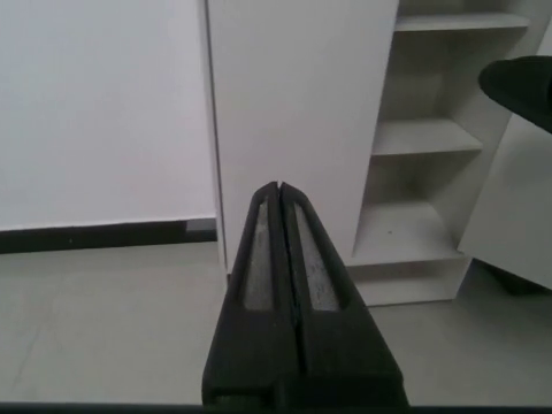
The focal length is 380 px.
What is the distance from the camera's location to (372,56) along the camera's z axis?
0.425 m

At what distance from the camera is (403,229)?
668 mm

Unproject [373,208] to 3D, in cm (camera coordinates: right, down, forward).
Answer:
(17.5, 0.3, 70.0)

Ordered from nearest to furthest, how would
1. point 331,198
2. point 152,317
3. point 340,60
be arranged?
point 340,60
point 331,198
point 152,317

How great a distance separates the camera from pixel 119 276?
0.702m

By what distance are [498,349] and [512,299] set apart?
0.130 metres

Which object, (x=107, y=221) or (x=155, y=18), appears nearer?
(x=155, y=18)

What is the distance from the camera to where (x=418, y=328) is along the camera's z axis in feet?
2.193

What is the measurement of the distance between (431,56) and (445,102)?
0.080m

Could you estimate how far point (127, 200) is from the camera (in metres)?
0.713

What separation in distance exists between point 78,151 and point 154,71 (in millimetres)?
203

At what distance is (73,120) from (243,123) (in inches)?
14.16

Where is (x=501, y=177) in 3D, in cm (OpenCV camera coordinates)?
(30.8, -4.0, 53.6)

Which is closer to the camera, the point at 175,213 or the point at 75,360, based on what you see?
the point at 75,360

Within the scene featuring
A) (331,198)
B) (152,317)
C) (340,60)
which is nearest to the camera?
(340,60)

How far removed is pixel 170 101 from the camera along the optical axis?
628 millimetres

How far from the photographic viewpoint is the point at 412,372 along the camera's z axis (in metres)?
0.603

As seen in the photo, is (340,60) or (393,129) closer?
(340,60)

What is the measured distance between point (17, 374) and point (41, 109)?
42.9cm

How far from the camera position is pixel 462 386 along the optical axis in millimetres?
590

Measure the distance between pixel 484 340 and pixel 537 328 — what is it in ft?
0.360

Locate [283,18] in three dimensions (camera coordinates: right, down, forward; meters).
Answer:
(0.007, -0.193, 0.387)

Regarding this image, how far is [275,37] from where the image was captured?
39.5 cm
